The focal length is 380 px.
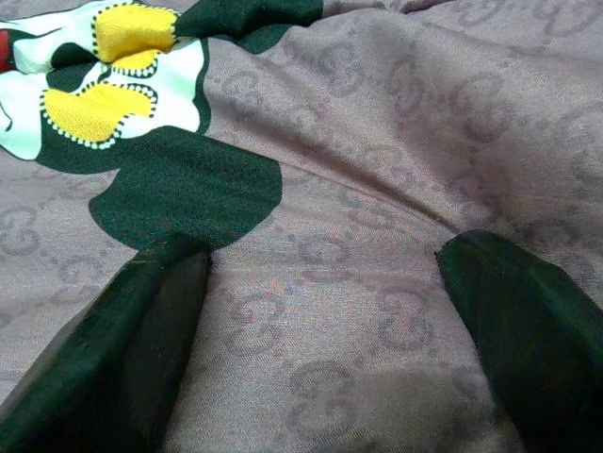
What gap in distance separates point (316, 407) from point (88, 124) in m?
0.106

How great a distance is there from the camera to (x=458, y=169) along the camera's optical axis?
9.7 centimetres

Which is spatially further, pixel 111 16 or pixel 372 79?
pixel 111 16

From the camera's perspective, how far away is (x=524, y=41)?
0.310 ft

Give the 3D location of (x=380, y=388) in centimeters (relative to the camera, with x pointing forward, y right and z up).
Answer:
(7.8, 1.6, -3.4)

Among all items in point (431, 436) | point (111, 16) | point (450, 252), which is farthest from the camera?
point (111, 16)

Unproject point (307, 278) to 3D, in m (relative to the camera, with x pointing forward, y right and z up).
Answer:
(0.096, 0.002, -0.014)

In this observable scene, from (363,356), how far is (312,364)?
0.43 inches

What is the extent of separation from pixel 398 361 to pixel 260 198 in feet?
0.179

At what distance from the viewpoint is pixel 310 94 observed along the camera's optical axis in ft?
0.365

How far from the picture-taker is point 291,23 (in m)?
0.126

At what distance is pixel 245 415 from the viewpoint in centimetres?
7.5

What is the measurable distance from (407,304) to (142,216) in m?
0.074

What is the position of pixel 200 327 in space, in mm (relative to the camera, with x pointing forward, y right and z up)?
(88, -23, -24)

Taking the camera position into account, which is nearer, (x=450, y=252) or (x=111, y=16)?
(x=450, y=252)

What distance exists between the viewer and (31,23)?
140 millimetres

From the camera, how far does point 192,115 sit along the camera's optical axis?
0.121m

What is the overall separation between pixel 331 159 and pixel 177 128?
0.048m

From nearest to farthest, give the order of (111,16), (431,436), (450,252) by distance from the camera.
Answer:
1. (431,436)
2. (450,252)
3. (111,16)

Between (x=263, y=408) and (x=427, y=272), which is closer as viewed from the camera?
(x=263, y=408)

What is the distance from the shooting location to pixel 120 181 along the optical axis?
113 mm

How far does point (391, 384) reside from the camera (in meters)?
0.079

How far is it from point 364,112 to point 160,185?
0.201 ft
